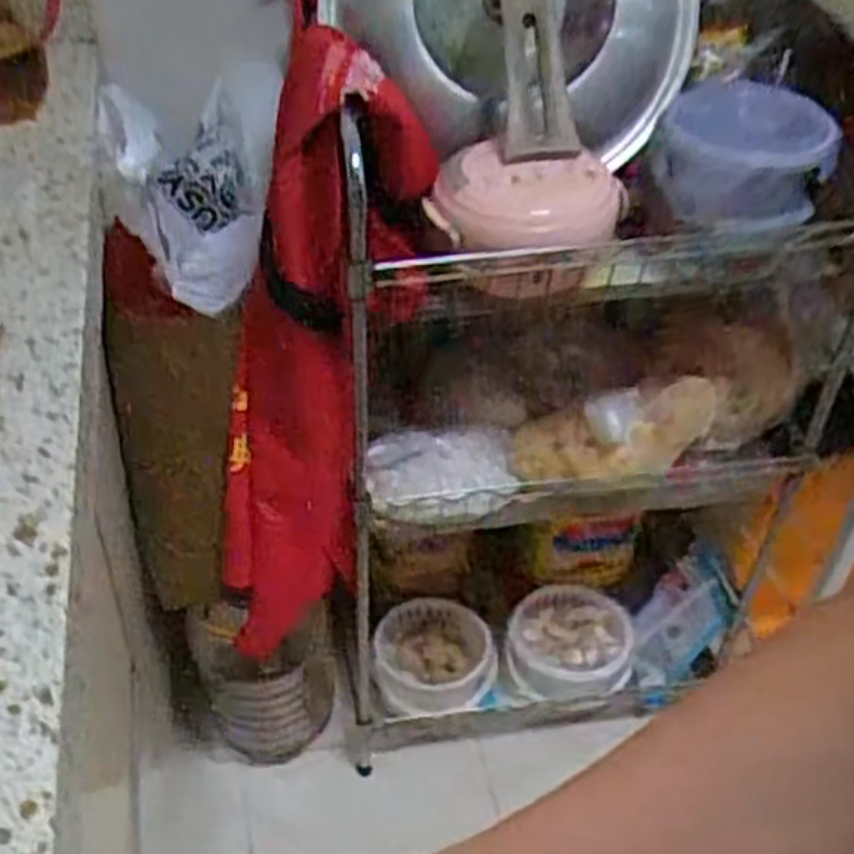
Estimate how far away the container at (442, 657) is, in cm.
126.1
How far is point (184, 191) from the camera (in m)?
0.84
